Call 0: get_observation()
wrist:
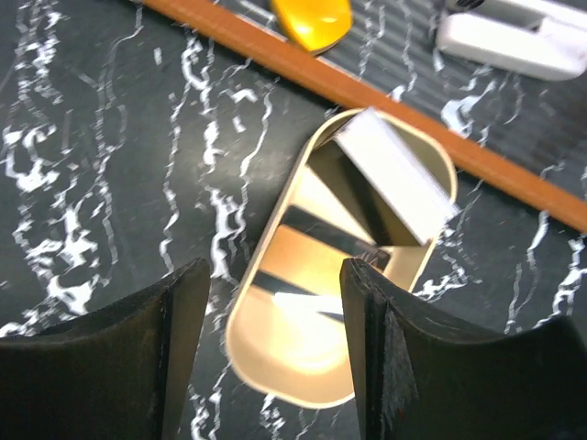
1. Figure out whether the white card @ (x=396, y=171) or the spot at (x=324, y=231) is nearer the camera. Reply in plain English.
In the depth comparison of the spot at (x=324, y=231) and the white card @ (x=396, y=171), the closer one is the white card @ (x=396, y=171).
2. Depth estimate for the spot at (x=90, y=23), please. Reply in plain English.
The spot at (x=90, y=23) sits 23.2 cm from the camera.
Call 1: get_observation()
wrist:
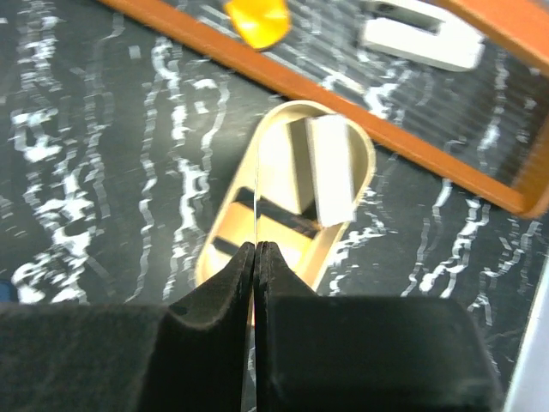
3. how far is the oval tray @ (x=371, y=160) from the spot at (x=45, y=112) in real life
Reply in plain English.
The estimated distance from the oval tray @ (x=371, y=160) to the spot at (x=45, y=112) is 27.4 cm.
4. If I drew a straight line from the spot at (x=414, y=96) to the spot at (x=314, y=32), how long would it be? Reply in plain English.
The spot at (x=314, y=32) lies at a distance from the spot at (x=414, y=96) of about 11.3 cm.
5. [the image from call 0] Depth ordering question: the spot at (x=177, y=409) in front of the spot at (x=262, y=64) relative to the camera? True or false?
true
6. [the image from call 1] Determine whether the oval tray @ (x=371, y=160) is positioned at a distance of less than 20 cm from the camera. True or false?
false
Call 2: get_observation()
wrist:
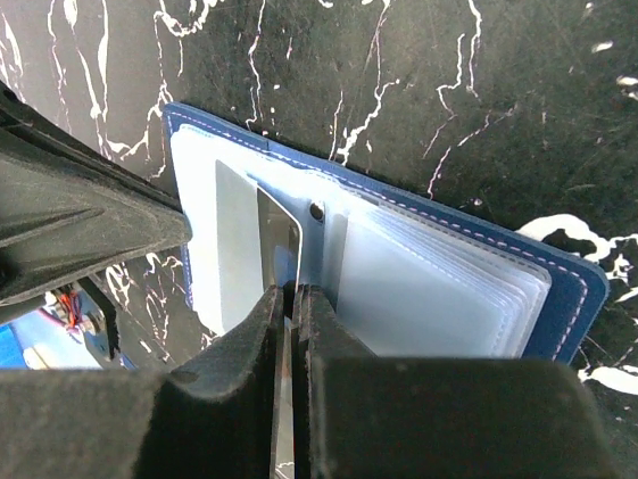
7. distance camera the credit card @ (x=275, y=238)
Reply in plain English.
The estimated depth of the credit card @ (x=275, y=238) from the camera is 15.0 cm.
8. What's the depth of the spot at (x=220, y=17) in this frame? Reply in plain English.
In this image, the depth of the spot at (x=220, y=17) is roughly 14.1 cm.
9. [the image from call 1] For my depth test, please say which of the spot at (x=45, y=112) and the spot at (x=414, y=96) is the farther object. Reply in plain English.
Comparing the spot at (x=414, y=96) and the spot at (x=45, y=112), the more distant object is the spot at (x=414, y=96).
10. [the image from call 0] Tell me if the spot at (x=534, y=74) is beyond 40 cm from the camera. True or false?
false
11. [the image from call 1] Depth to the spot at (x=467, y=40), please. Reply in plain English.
The distance between the camera and the spot at (x=467, y=40) comes out to 28.2 cm.
